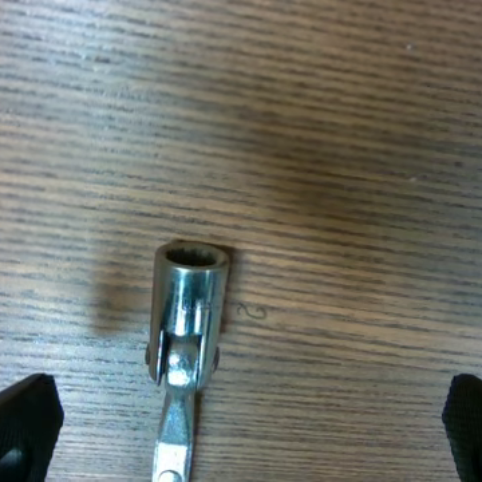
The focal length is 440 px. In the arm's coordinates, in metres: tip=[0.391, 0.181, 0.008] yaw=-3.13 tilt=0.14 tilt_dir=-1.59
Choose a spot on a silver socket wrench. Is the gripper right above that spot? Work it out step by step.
Silver socket wrench: at (185, 315)
Spot straight below the gripper: (252, 345)
Error right in the picture ≈ -0.015 m
Error up in the picture ≈ 0.017 m
Picture right, in the arm's axes = (cos(yaw), sin(yaw)) = (cos(-3.13), sin(-3.13)) = (-1.000, -0.012)
Picture up, in the arm's axes = (-sin(yaw), cos(yaw)) = (0.012, -1.000)
Move = error right × picture right + error up × picture up = -0.015 × (-1.000, -0.012) + 0.017 × (0.012, -1.000) = (0.015, -0.017) m
Goal = tip + move = (0.391, 0.181) + (0.015, -0.017) = (0.406, 0.164) m
Length of the move = √(0.015² + (-0.017)²) = 0.023 m
Lined up (within 0.02 m)? 0.023 ≥ 0.02, so no
